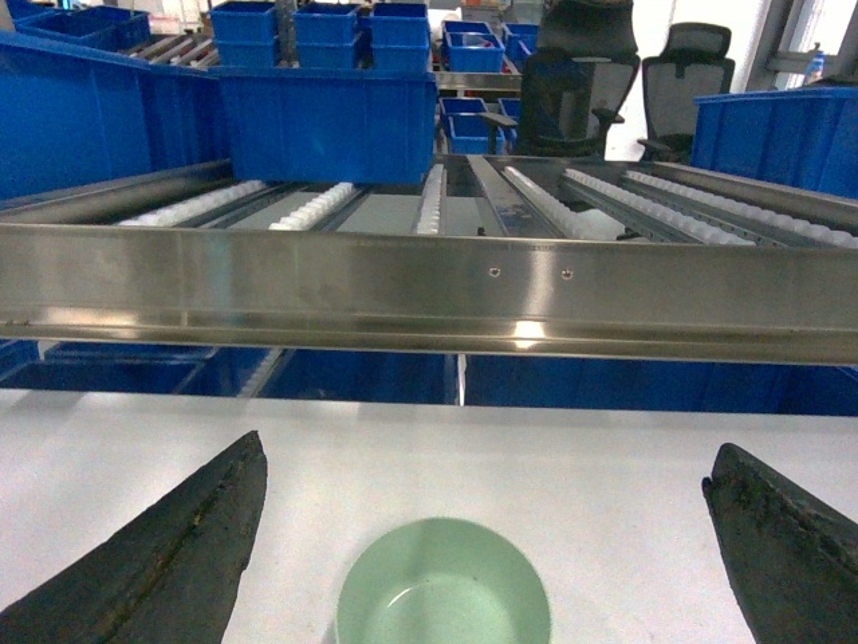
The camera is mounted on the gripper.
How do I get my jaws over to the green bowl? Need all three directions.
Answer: left by 0.010 m, then down by 0.256 m, then forward by 0.143 m
